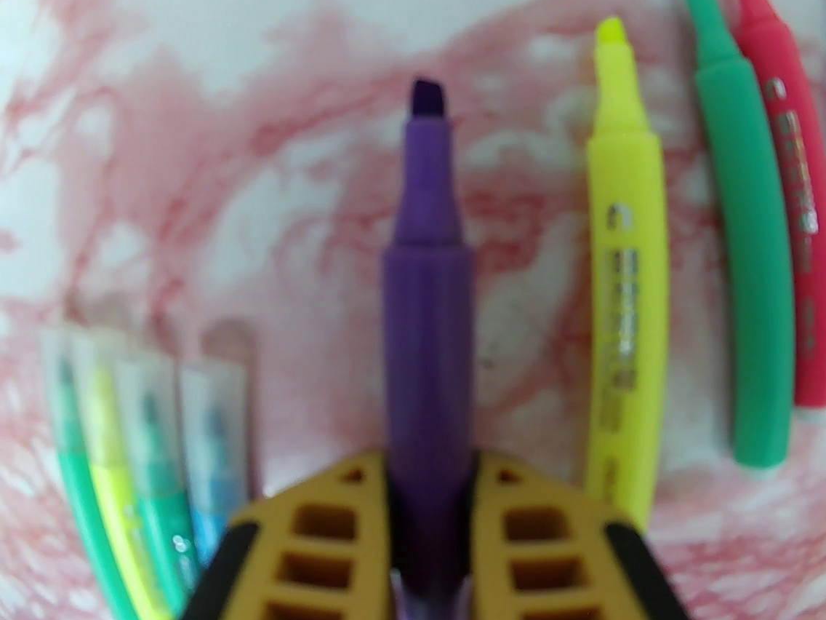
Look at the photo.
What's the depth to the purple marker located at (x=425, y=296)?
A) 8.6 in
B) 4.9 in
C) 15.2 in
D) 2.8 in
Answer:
D
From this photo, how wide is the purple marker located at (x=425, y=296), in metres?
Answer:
0.013 m.
